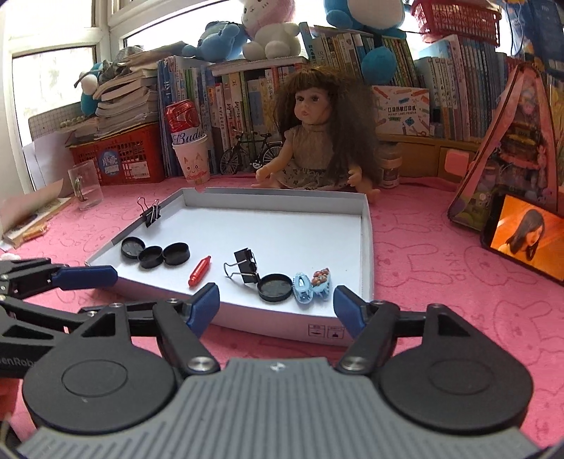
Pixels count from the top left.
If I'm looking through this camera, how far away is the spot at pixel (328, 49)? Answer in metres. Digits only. 0.462
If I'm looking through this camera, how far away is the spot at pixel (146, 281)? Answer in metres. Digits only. 0.267
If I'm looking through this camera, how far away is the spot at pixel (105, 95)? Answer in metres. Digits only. 0.513
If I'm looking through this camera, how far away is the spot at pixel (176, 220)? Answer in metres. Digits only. 0.392
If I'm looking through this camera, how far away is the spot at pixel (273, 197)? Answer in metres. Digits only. 0.390
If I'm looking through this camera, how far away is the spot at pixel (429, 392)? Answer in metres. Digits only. 0.041
